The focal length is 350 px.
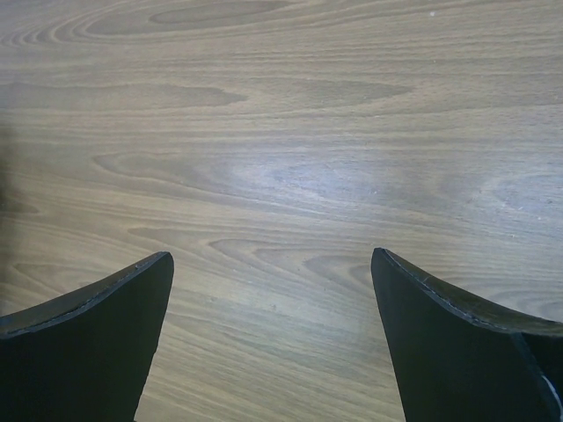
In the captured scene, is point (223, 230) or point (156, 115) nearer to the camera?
point (223, 230)

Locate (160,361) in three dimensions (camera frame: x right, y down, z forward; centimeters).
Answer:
(-11.4, 13.8, 32.2)

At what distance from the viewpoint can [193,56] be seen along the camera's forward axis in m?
0.323

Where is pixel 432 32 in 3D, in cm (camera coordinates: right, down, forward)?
(10.4, -12.6, 23.9)

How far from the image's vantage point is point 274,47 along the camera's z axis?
0.289 m

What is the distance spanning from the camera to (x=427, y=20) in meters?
0.241

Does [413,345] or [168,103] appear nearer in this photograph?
[413,345]

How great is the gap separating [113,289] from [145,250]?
0.829ft

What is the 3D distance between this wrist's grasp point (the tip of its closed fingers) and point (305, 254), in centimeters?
12.3

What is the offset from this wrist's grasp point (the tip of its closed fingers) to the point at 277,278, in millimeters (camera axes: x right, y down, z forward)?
(1, 32, 129)

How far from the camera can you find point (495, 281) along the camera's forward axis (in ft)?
0.712

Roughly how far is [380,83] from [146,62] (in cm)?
23.6

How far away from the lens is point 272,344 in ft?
0.909

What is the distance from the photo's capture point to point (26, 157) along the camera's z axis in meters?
0.421

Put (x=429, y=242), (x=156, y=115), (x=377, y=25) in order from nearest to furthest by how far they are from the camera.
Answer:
(x=429, y=242) → (x=377, y=25) → (x=156, y=115)

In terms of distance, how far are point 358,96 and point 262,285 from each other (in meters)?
0.165

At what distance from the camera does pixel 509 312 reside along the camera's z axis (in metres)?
0.080

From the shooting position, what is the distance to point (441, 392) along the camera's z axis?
0.085m

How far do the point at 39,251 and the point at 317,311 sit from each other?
13.49 inches

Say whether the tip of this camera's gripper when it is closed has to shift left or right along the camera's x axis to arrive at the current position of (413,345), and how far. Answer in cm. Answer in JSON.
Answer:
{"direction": "right", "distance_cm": 4.4}

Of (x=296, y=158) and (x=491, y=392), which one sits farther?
(x=296, y=158)

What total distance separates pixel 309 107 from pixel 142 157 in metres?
0.177

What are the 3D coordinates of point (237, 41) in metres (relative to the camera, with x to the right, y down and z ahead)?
(-0.040, -0.151, 0.304)

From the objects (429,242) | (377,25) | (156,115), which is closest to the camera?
(429,242)

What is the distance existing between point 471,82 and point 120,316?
244mm

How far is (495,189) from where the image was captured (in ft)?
0.720

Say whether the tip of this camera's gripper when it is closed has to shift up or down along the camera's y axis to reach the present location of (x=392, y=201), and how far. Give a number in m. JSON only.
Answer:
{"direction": "up", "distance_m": 0.027}
